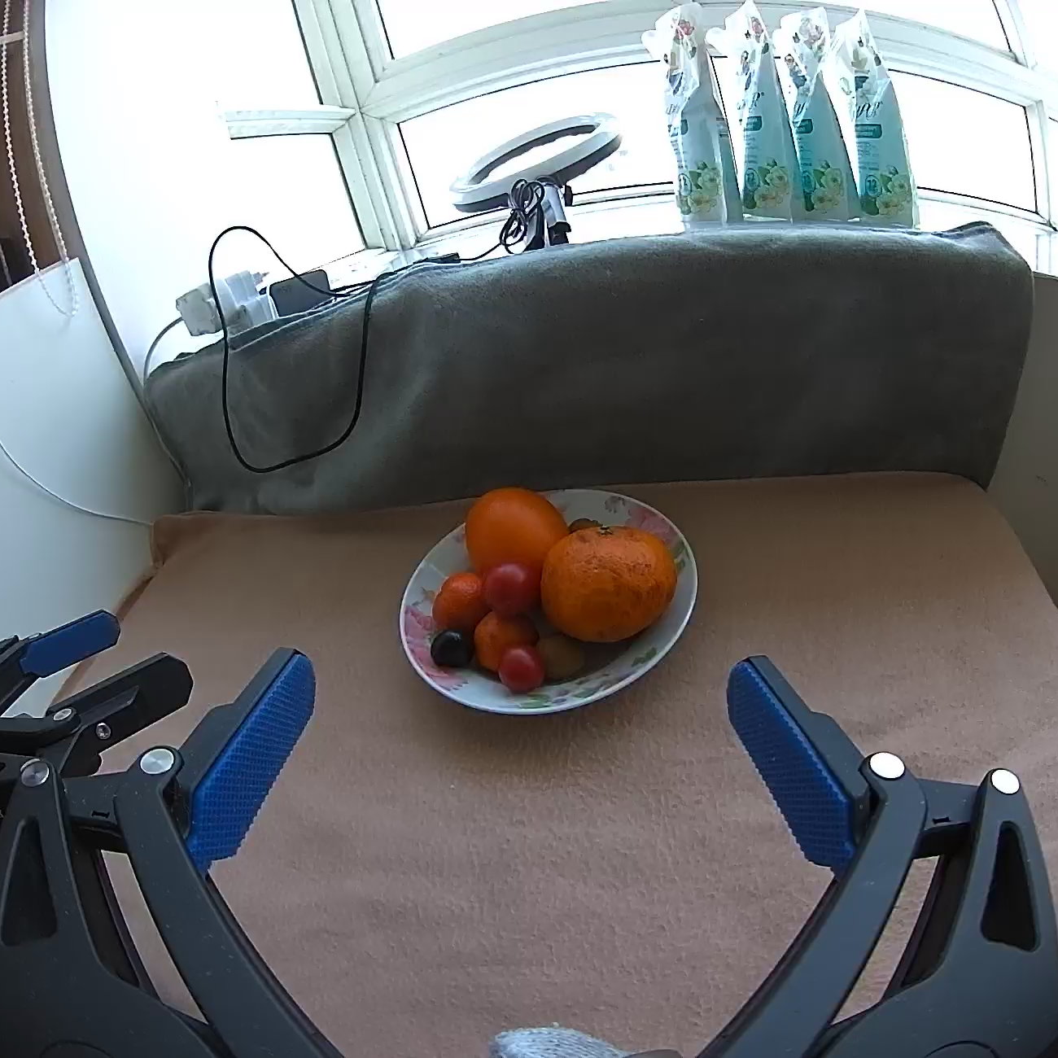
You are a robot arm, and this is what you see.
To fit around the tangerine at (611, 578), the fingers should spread 0.07 meters.
